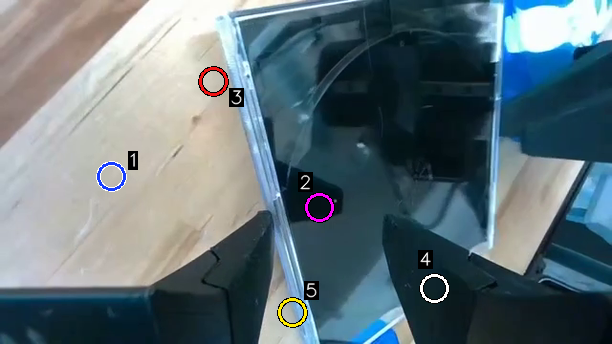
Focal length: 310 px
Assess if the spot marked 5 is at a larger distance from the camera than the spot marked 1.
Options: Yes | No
Yes
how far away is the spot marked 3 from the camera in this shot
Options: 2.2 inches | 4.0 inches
4.0 inches
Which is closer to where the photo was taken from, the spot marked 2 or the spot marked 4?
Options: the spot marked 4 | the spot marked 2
the spot marked 4
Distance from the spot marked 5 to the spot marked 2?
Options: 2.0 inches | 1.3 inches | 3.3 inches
2.0 inches
